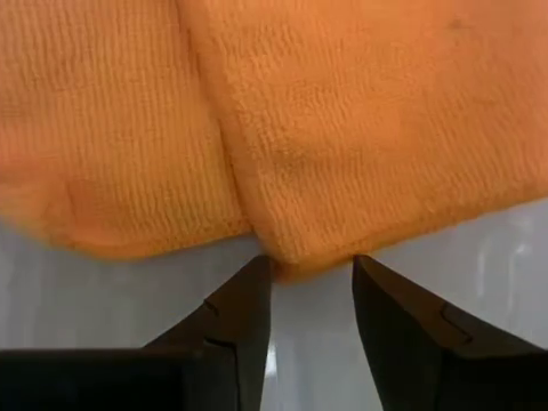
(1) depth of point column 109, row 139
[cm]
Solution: 10.0 cm.
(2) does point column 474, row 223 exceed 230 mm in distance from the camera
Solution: No.
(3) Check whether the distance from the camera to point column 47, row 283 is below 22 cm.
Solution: Yes.
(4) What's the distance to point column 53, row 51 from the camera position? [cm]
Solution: 9.6 cm.
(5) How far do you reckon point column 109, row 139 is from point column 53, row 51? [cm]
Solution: 2.6 cm.
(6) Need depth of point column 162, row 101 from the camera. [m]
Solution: 0.103 m.
